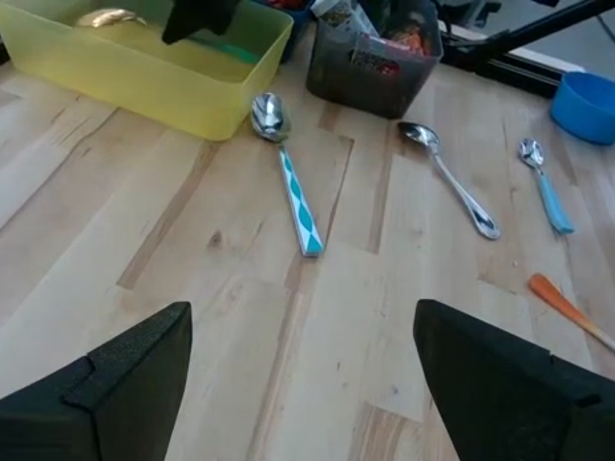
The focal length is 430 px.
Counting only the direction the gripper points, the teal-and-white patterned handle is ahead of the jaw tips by 9 inches.
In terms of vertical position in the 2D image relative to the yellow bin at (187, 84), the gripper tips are further down.
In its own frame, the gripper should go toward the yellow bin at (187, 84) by 3 inches left and 2 inches up.
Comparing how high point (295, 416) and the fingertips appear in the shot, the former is lower.
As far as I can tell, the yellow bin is 15 inches from the camera.
